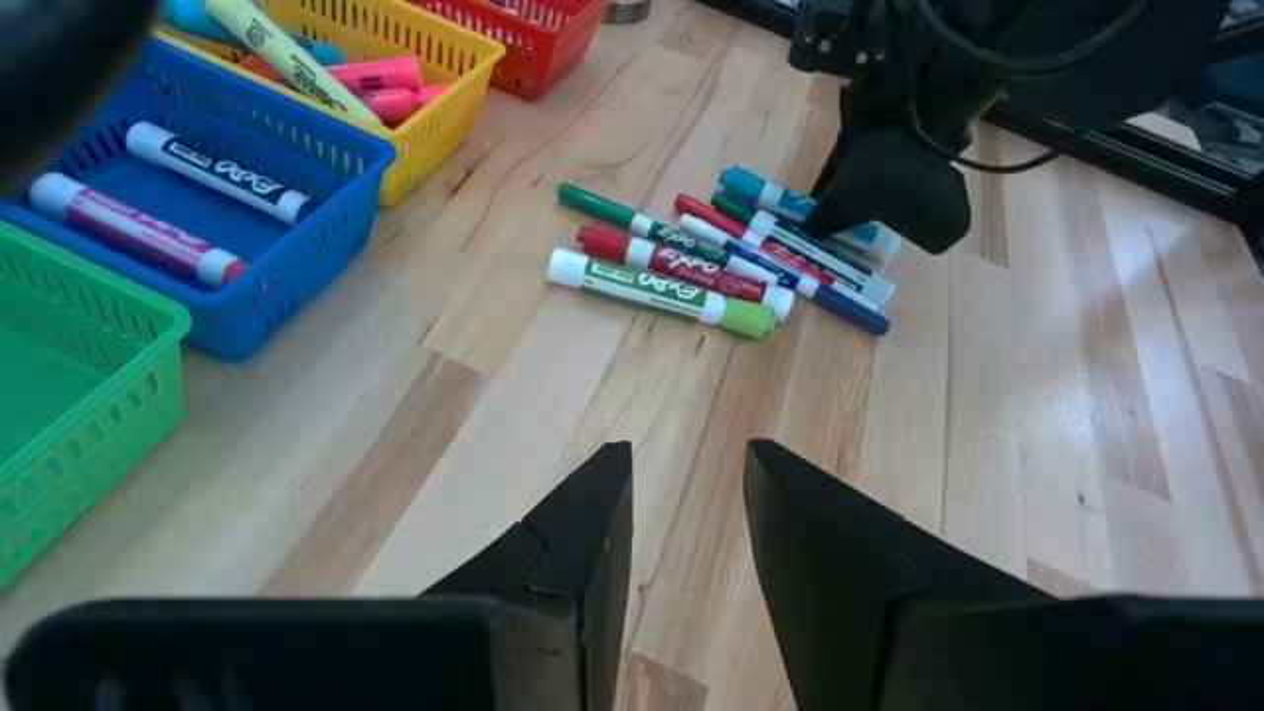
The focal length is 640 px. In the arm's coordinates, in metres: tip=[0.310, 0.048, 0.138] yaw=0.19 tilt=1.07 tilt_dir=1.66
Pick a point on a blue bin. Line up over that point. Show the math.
Blue bin: at (234, 117)
Going straight down, the gripper lands at: (585, 697)
Gap right in the image ≈ -0.189 m
Gap up in the image ≈ 0.227 m
Image right, in the arm's axes = (cos(yaw), sin(yaw)) = (cos(0.19), sin(0.19)) = (0.982, 0.189)
Image up, in the arm's axes = (-sin(yaw), cos(yaw)) = (-0.189, 0.982)
Move = gap right * image right + gap up * image up = -0.189 * (0.982, 0.189) + 0.227 * (-0.189, 0.982) = (-0.229, 0.187) m
Target = tip + move = (0.310, 0.048) + (-0.229, 0.187) = (0.081, 0.235) m
Length of the move = sqrt((-0.229)^2 + 0.187^2) = 0.296 m
Lined up before moving (within 0.02 m)? 0.296 >= 0.02, so no
